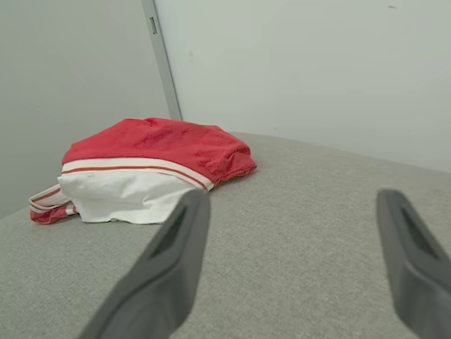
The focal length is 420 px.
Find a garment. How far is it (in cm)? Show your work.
Location: (155, 157)
Edge pixels: (62, 171), (252, 170)
Size in pixels = √((252 − 62)² + (171 − 170)²) = 190 px
True size ≈ 20.0 cm
Distance = focal length × true size ÷ size in pixels = 420 × 20.0 ÷ 190 = 44.2 cm
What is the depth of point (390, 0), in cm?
59.4
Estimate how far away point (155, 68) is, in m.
0.997
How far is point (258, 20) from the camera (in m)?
0.773
